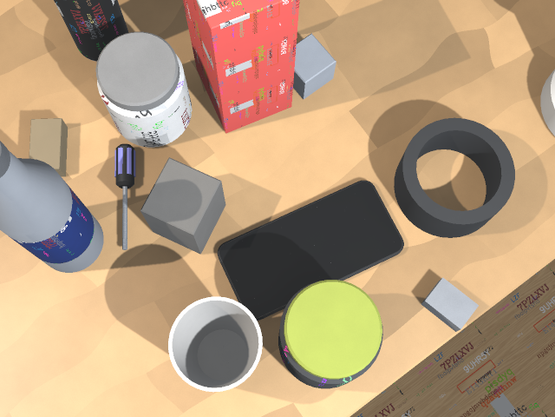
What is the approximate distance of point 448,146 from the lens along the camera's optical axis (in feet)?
2.32

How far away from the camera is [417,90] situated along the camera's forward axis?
2.400 feet

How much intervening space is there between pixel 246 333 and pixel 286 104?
227mm

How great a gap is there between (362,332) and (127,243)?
238mm

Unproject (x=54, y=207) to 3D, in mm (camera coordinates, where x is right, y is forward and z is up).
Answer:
(-164, 542, 1)

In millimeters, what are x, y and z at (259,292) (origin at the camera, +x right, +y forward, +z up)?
(-16, 664, -75)

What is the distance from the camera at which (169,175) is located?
24.62 inches

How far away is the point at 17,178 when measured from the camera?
49.6cm

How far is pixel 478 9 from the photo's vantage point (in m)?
0.76

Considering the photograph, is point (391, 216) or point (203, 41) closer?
point (203, 41)

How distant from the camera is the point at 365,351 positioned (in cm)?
56.2

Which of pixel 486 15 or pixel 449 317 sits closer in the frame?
pixel 449 317

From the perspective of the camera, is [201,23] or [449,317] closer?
[201,23]

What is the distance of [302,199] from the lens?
0.70m

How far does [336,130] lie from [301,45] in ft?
0.29

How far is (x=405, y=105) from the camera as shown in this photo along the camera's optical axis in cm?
72.7

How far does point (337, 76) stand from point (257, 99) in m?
0.10
